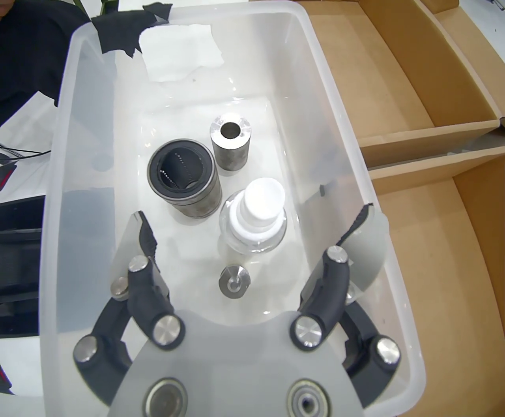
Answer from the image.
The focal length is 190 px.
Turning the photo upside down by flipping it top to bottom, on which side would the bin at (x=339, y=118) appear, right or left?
Right.

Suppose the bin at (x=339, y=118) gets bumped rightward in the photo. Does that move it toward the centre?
No.

